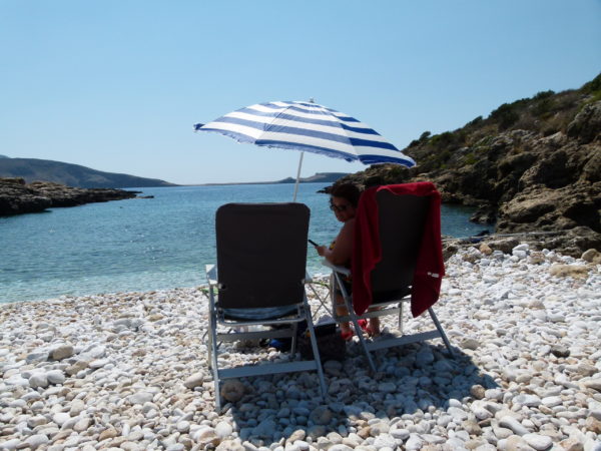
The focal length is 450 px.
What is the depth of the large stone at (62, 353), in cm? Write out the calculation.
Opposite edges: (48, 357), (73, 348)
Actual size ≈ 24.7 cm
Apparent size = √((73 − 48)² + (357 − 348)²) = 27 px
Distance from the camera = focal length × actual size ÷ apparent size = 450 × 24.7 ÷ 27 = 411.7 cm
